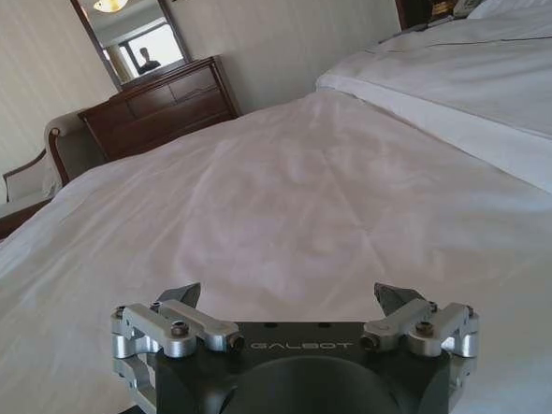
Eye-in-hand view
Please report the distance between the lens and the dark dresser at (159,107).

That's 283.8cm.

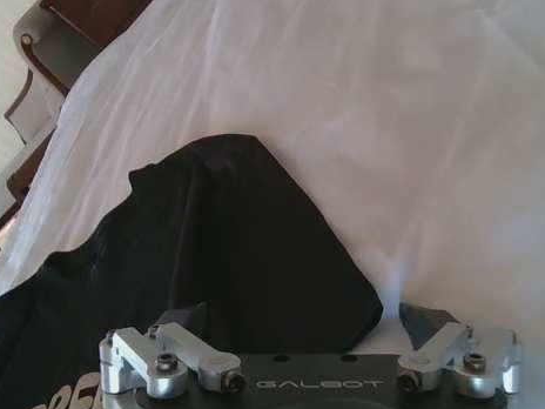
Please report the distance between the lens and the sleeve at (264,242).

That's 30.6cm.

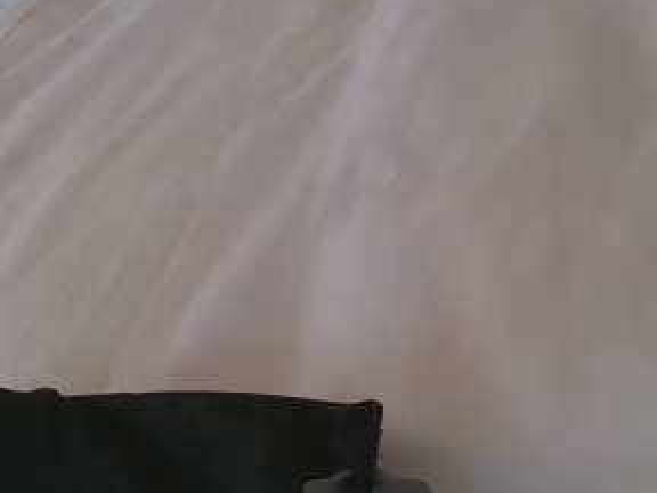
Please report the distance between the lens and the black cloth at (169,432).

That's 26.3cm.

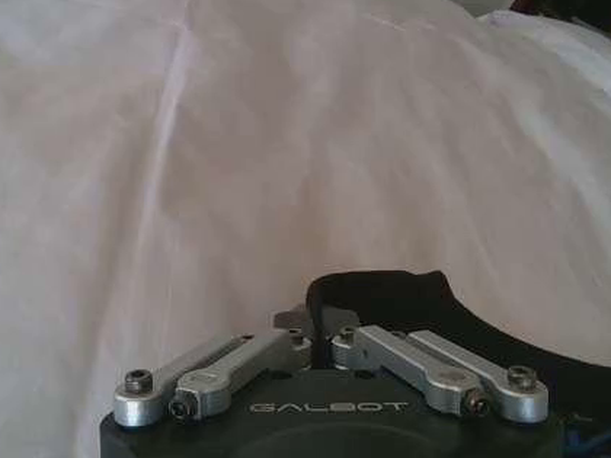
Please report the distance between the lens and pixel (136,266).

That's 21.7cm.

